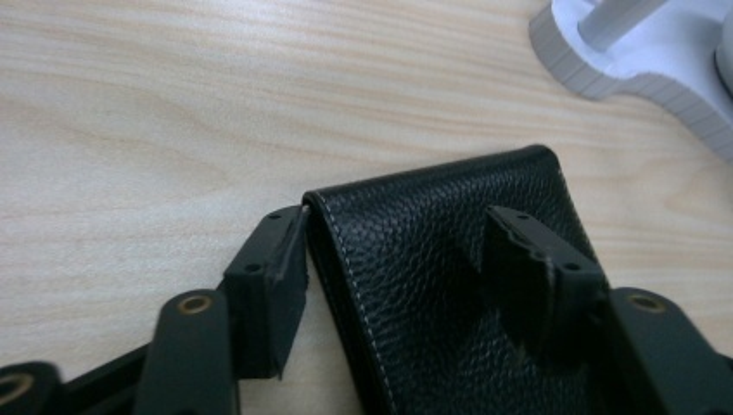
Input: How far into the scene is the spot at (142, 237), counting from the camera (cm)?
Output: 9.5
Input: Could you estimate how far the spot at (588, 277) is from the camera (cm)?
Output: 6.7
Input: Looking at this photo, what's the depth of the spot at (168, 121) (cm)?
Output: 10.9
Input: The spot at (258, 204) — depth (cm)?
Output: 10.9
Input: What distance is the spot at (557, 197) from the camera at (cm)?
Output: 12.8
